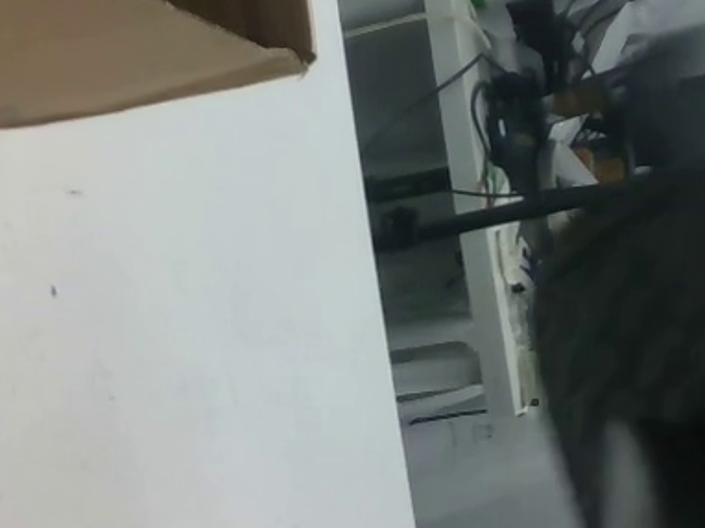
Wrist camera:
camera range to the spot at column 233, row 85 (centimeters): 37.4
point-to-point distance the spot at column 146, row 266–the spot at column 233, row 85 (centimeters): 14.7
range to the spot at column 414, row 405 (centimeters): 133.1
